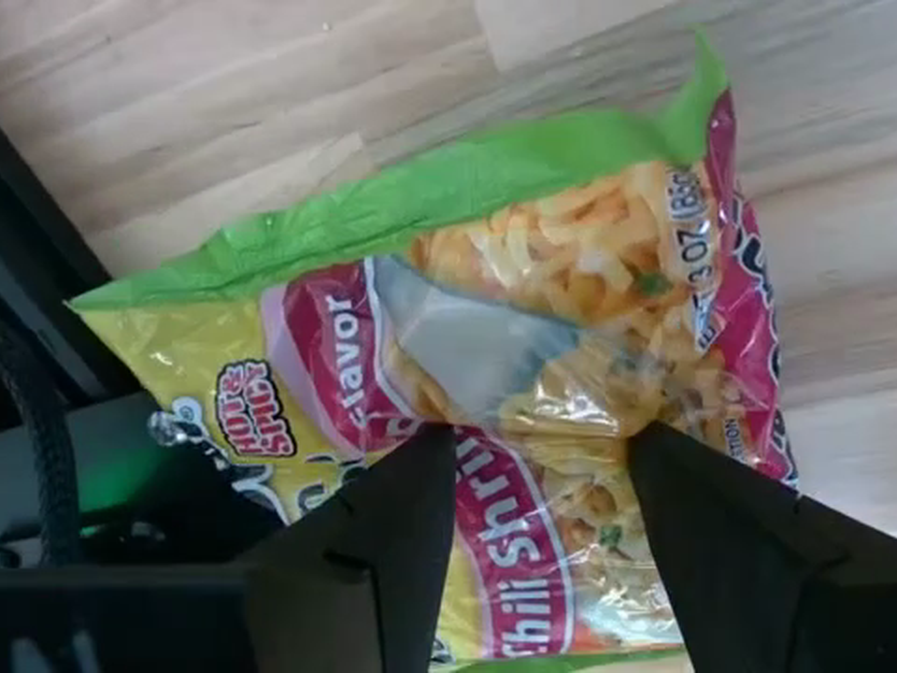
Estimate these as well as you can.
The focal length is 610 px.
**Aligning with the green-yellow Maruchan noodle packet at x=541, y=320. Lateral correction? Vertical correction?**
Left 0.1 inches, then up 1.1 inches

